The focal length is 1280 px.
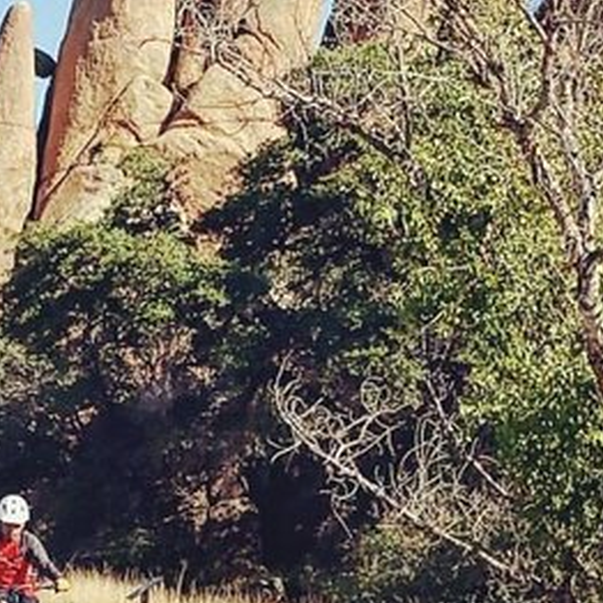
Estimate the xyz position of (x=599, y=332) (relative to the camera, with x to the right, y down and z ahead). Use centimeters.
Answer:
(203, 21, 897)

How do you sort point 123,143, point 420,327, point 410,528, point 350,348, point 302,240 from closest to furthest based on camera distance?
point 420,327 < point 410,528 < point 350,348 < point 302,240 < point 123,143

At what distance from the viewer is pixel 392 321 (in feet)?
77.6

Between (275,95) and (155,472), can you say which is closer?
(275,95)

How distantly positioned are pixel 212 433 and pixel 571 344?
2066 centimetres

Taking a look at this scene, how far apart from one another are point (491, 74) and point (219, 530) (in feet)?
71.7

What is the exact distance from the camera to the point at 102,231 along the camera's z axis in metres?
30.1

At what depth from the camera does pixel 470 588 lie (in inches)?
575

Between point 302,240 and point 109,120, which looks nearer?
point 302,240

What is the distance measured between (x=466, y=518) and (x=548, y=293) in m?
2.93

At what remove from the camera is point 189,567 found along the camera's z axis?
91.7ft

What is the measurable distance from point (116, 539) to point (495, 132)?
67.5 feet

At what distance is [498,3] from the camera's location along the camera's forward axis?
29.5 ft

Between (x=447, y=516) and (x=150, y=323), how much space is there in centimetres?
1632

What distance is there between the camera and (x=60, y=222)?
37.8 m

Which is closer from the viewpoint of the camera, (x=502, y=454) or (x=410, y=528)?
(x=502, y=454)

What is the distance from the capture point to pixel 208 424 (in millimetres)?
30373

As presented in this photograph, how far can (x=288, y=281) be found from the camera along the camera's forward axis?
28872 millimetres

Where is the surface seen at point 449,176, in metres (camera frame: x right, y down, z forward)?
(1.21, -1.03, 10.65)

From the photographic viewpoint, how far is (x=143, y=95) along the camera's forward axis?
4484 centimetres

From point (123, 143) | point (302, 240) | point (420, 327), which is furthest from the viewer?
point (123, 143)

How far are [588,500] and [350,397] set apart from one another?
577 inches

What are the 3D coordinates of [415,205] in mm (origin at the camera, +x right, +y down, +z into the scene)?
(909, -770, 10409)
